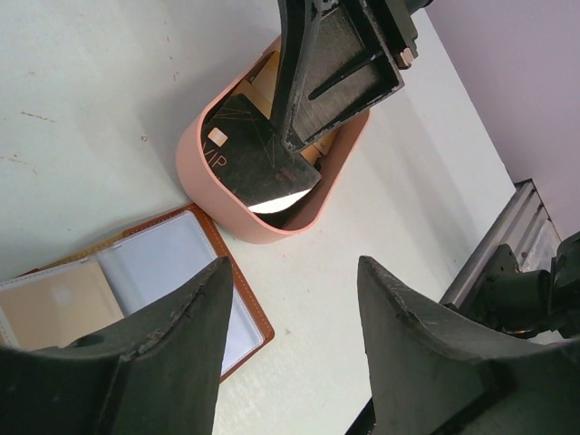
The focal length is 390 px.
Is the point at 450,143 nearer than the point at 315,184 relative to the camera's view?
No

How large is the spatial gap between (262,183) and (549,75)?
0.55 metres

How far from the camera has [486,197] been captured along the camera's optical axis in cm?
53.2

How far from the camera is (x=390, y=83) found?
0.23 metres

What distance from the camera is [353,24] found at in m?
0.22

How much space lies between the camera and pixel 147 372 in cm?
6.5

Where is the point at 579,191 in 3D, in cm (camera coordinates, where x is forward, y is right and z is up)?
(61.6, 47.0, 4.2)

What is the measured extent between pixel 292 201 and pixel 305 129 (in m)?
0.06

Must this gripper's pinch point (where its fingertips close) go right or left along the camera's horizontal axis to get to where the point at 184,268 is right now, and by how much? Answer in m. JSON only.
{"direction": "left", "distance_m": 0.064}

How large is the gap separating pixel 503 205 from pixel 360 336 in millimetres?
372

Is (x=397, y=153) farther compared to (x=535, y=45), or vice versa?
(x=535, y=45)

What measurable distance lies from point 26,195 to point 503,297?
1.427 feet

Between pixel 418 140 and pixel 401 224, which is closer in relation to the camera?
pixel 401 224

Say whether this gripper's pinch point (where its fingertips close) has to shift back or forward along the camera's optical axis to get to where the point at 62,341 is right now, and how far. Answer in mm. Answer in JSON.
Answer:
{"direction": "forward", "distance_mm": 21}

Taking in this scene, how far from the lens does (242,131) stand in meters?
0.26

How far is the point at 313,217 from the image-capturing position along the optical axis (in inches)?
10.33

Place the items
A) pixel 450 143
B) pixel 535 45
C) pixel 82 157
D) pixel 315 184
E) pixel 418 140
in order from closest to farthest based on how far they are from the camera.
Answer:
pixel 82 157 → pixel 315 184 → pixel 418 140 → pixel 450 143 → pixel 535 45

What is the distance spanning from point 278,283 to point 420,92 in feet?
1.16

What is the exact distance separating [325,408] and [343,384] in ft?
0.08

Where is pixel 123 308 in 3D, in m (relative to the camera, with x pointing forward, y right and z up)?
(0.206, -0.088, -0.048)

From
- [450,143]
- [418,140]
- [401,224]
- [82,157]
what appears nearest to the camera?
[82,157]

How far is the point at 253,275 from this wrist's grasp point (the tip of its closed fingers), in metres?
0.13

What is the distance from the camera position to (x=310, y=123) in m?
0.24

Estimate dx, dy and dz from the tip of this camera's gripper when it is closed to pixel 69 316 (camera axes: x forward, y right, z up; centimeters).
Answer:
(2.8, -10.2, -2.7)

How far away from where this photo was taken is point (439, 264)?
415mm

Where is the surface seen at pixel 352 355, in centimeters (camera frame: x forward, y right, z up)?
(30.4, 4.9, -10.8)

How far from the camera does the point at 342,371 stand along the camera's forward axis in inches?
11.56
